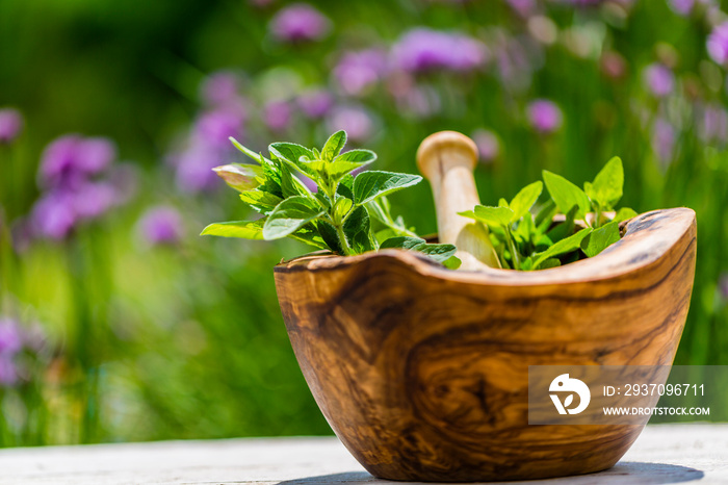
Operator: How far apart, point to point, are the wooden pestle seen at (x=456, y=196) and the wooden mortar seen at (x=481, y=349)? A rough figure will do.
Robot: 107 mm.
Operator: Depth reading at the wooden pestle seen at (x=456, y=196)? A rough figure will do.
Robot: 390 mm.
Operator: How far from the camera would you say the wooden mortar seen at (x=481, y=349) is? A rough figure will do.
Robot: 293 mm.
